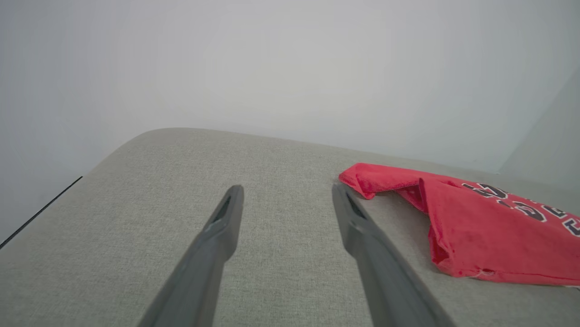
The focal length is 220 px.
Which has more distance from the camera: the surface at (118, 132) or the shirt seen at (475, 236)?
The surface at (118, 132)
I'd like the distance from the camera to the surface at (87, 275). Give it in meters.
0.193 m
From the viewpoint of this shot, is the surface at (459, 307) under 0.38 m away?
Yes
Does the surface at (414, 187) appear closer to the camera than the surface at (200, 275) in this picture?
No
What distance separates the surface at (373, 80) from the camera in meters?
0.546 m
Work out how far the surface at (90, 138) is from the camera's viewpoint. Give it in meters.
0.602 m
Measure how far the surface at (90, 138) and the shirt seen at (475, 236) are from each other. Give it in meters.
0.848 m
